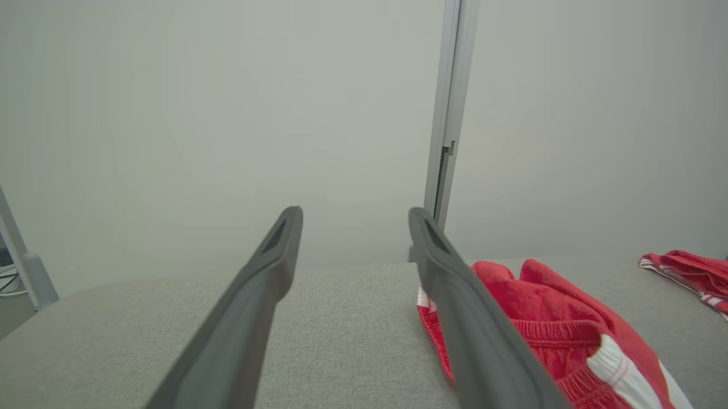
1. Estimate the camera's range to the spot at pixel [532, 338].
20.6 centimeters
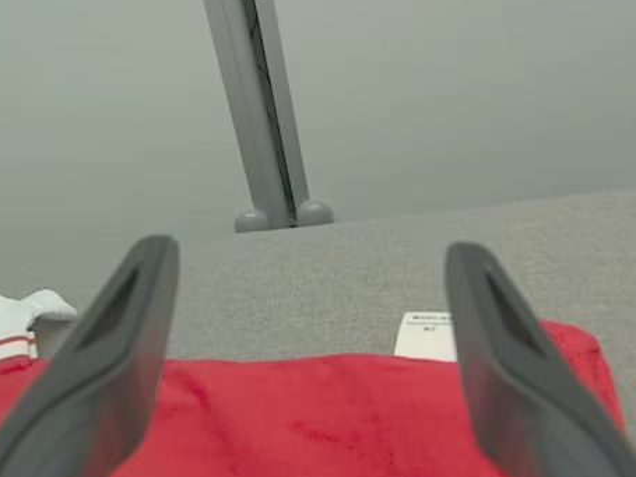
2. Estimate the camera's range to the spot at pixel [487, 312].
9.1 centimeters
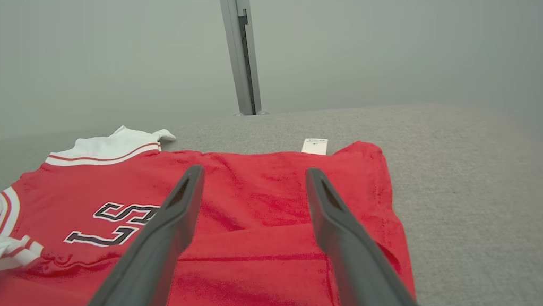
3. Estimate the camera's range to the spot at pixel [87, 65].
70.6 centimeters
